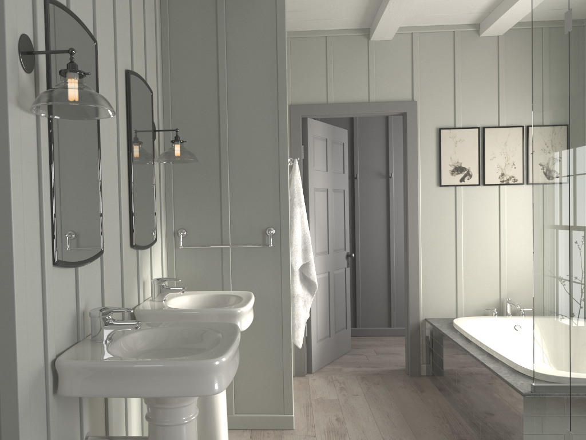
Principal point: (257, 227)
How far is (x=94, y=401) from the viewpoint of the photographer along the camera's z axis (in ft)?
6.28

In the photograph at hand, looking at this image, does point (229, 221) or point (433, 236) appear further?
point (433, 236)

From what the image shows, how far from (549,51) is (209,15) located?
186 centimetres

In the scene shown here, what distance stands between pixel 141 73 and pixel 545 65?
6.29 feet

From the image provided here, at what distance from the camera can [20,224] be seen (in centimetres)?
139

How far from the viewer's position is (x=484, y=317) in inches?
153

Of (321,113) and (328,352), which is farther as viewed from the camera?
(328,352)

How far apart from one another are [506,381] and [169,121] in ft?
7.73

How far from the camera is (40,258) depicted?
1.52 metres

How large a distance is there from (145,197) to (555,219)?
1907 mm

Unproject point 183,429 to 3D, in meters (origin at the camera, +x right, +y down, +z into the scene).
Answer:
(-0.25, 0.69, 1.72)

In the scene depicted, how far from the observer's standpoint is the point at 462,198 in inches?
158

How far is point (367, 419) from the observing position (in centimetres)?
325

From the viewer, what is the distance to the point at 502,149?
13.0 feet

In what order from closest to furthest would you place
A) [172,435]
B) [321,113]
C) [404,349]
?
[172,435], [321,113], [404,349]

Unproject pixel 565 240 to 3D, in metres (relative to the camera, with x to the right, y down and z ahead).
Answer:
(1.27, 0.05, 2.09)

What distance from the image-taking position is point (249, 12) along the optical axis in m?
3.06

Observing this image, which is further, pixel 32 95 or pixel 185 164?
pixel 185 164

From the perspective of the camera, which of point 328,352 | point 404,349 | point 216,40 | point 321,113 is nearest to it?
point 216,40

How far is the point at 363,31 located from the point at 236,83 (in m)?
1.51

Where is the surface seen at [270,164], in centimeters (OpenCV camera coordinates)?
(8, -38, 308)

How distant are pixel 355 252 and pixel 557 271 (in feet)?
10.6

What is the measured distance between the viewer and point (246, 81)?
3.07 m
